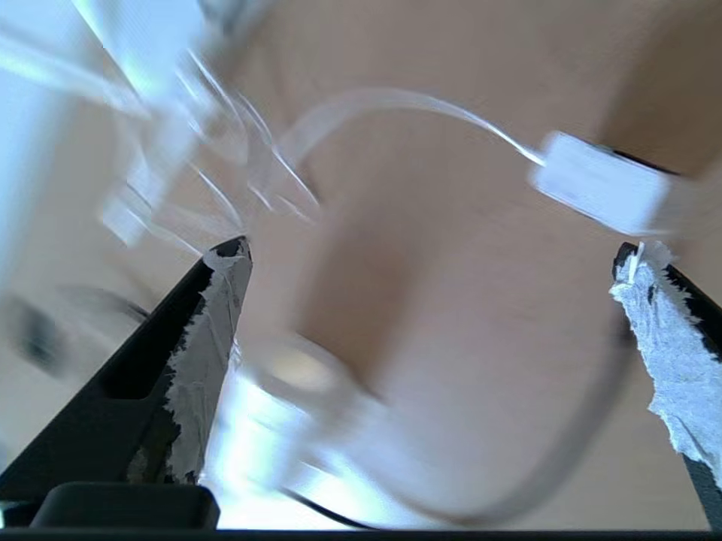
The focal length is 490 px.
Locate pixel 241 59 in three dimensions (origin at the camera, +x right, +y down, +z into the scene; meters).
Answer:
(-0.092, -0.163, 0.387)

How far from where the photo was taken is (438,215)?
33.9 cm

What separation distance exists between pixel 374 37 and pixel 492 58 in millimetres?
87

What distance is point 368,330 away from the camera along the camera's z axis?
1.206 ft

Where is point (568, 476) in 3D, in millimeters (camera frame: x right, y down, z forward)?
(137, 137, 314)

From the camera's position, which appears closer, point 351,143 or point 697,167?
point 697,167

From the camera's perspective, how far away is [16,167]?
49.0 centimetres

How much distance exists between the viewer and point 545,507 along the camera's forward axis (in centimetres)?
32.6

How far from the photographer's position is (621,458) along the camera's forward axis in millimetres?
290

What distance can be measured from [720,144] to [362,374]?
0.265m

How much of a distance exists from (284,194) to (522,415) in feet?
0.813

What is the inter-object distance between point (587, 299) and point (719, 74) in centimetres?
13.7

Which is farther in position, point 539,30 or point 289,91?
point 289,91

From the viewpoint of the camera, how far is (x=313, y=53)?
0.360 metres

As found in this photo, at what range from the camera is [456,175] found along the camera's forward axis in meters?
0.326

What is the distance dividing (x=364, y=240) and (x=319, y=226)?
0.041m

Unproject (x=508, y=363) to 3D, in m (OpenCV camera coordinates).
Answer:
(0.101, 0.064, 0.330)

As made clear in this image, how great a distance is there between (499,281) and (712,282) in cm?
12.1

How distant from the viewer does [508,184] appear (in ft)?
1.007

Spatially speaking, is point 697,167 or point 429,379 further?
point 429,379

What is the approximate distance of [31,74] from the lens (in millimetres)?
423
